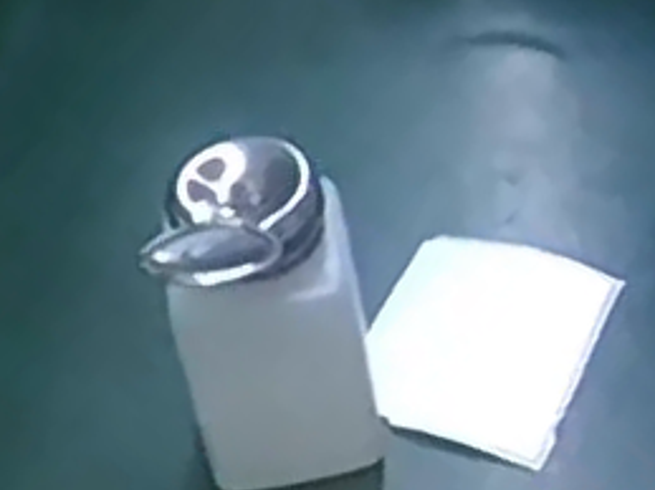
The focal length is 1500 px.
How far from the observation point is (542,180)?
0.55m

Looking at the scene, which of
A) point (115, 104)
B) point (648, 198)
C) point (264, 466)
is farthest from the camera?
point (115, 104)

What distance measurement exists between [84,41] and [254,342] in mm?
273

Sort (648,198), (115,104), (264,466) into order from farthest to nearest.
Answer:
(115,104) → (648,198) → (264,466)

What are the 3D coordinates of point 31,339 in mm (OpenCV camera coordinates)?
(-98, 32, 515)

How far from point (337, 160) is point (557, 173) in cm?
8.2

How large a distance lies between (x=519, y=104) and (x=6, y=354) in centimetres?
21.5

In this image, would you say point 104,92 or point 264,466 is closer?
point 264,466

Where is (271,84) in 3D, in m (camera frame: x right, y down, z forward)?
(-0.022, -0.064, 0.609)

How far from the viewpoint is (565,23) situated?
2.001ft

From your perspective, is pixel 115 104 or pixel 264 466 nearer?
pixel 264 466

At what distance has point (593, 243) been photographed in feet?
1.76

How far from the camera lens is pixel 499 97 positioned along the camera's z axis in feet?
1.94

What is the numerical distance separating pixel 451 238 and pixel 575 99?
0.10 m

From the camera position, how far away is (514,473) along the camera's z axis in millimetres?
455

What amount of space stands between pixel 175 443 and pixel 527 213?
15.6cm

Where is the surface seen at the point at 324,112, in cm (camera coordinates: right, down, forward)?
(-0.1, -5.2, 59.0)

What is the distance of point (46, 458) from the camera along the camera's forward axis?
48.0cm

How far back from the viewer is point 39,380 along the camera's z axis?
1.648 ft

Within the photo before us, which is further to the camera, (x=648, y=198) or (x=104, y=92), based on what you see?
(x=104, y=92)

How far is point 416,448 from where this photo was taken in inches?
18.11

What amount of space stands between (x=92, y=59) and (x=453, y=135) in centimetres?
16.0

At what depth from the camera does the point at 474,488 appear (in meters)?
0.45
